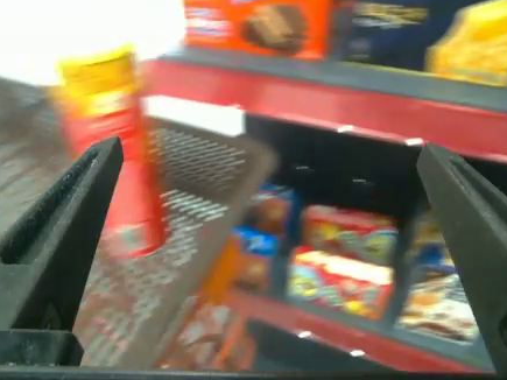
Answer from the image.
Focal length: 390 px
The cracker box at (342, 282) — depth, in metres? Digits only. 0.554
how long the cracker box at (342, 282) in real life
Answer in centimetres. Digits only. 14.5
